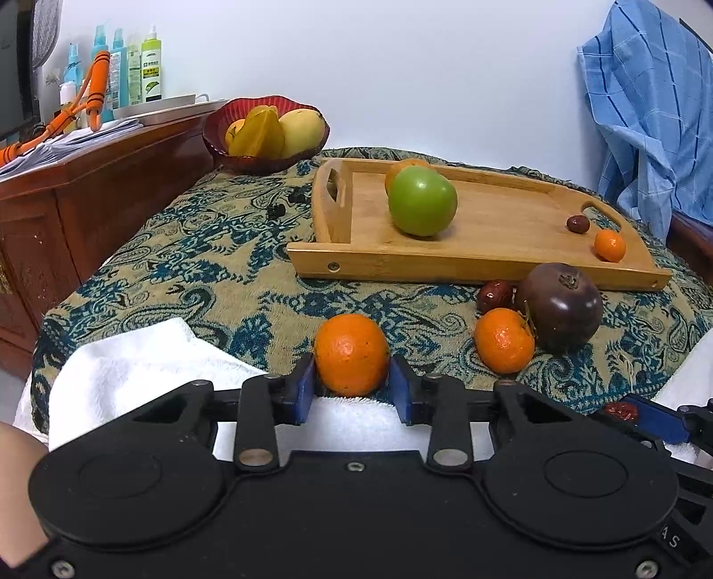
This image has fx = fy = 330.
<question>If a robot cleared objects in order of distance from the camera, farthest first, would the green apple be cleared before the bright orange mandarin at x=350, y=344?</question>
<answer>yes</answer>
<question>Between saying the teal-and-tan paisley cloth at x=209, y=260 is on the photo's right and saying it is on the photo's left, which is accurate, the second or the first?</question>
<answer>the second</answer>
